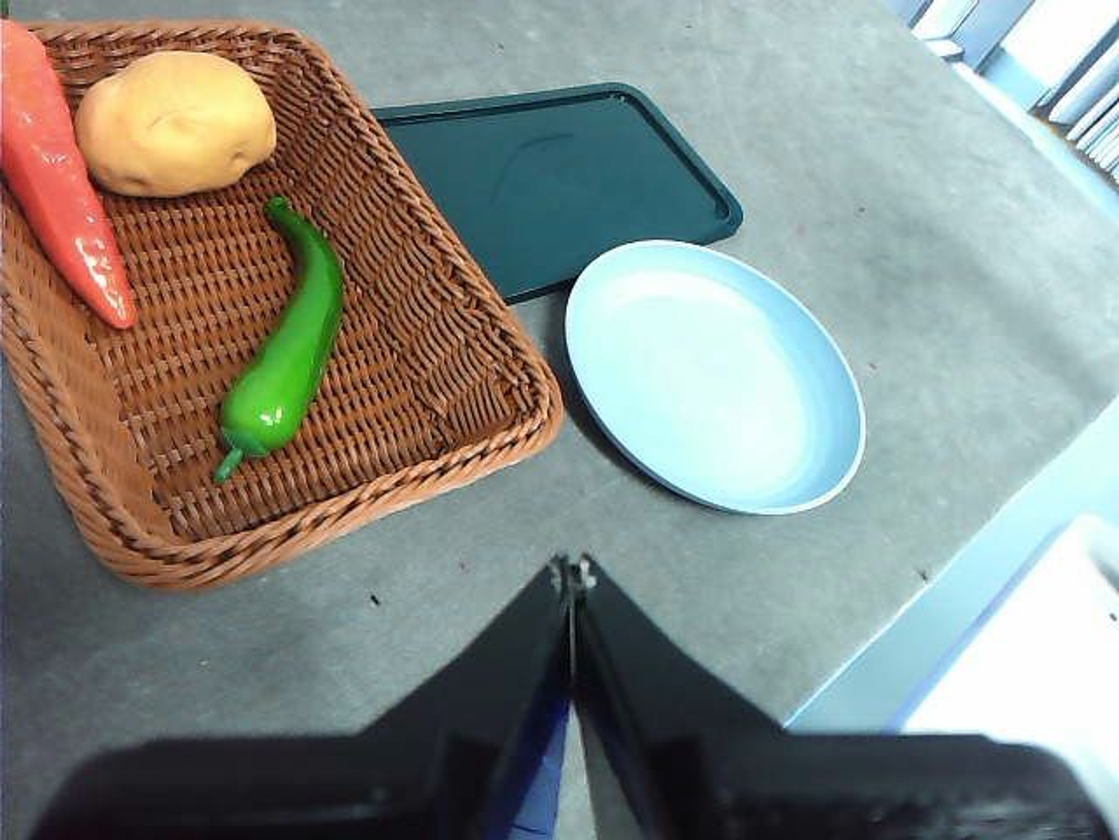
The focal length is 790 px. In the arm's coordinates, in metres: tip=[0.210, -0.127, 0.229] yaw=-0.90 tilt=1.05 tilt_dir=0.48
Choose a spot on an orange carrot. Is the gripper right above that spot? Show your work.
Orange carrot: at (56, 181)
Going straight down, the gripper lands at: (385, 837)
Error right in the image ~ -0.181 m
Error up in the image ~ 0.228 m
Image right, in the arm's axes = (cos(yaw), sin(yaw)) = (cos(-0.90), sin(-0.90)) = (0.622, -0.783)
Image up, in the arm's axes = (-sin(yaw), cos(yaw)) = (0.783, 0.622)
Move = error right * image right + error up * image up = -0.181 * (0.622, -0.783) + 0.228 * (0.783, 0.622) = (0.066, 0.284) m
New position = tip + move = (0.210, -0.127) + (0.066, 0.284) = (0.276, 0.157) m
Distance to move = sqrt(0.066**2 + 0.284**2) = 0.292 m
Lined up (within 0.02 m)? 0.292 >= 0.02, so no
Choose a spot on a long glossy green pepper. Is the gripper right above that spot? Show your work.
Long glossy green pepper: at (285, 349)
Going straight down, the gripper lands at: (385, 837)
Error right in the image ~ -0.076 m
Error up in the image ~ 0.179 m
Image right, in the arm's axes = (cos(yaw), sin(yaw)) = (cos(-0.90), sin(-0.90)) = (0.622, -0.783)
Image up, in the arm's axes = (-sin(yaw), cos(yaw)) = (0.783, 0.622)
Move = error right * image right + error up * image up = -0.076 * (0.622, -0.783) + 0.179 * (0.783, 0.622) = (0.093, 0.171) m
New position = tip + move = (0.210, -0.127) + (0.093, 0.171) = (0.303, 0.044) m
Distance to move = sqrt(0.093**2 + 0.171**2) = 0.195 m
Lined up (within 0.02 m)? 0.195 >= 0.02, so no
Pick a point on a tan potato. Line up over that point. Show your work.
Tan potato: at (175, 121)
Going straight down, the gripper lands at: (385, 837)
Error right in the image ~ -0.146 m
Error up in the image ~ 0.276 m
Image right, in the arm's axes = (cos(yaw), sin(yaw)) = (cos(-0.90), sin(-0.90)) = (0.622, -0.783)
Image up, in the arm's axes = (-sin(yaw), cos(yaw)) = (0.783, 0.622)
Move = error right * image right + error up * image up = -0.146 * (0.622, -0.783) + 0.276 * (0.783, 0.622) = (0.125, 0.286) m
New position = tip + move = (0.210, -0.127) + (0.125, 0.286) = (0.335, 0.159) m
Distance to move = sqrt(0.125**2 + 0.286**2) = 0.312 m
Lined up already (within 0.02 m)? 0.312 >= 0.02, so no
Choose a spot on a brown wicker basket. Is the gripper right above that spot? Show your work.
Brown wicker basket: at (460, 335)
Going straight down, the gripper lands at: (385, 837)
Error right in the image ~ -0.001 m
Error up in the image ~ 0.211 m
Image right, in the arm's axes = (cos(yaw), sin(yaw)) = (cos(-0.90), sin(-0.90)) = (0.622, -0.783)
Image up, in the arm's axes = (-sin(yaw), cos(yaw)) = (0.783, 0.622)
Move = error right * image right + error up * image up = -0.001 * (0.622, -0.783) + 0.211 * (0.783, 0.622) = (0.165, 0.132) m
New position = tip + move = (0.210, -0.127) + (0.165, 0.132) = (0.375, 0.005) m
Distance to move = sqrt(0.165**2 + 0.132**2) = 0.211 m
Lined up (within 0.02 m)? 0.211 >= 0.02, so no
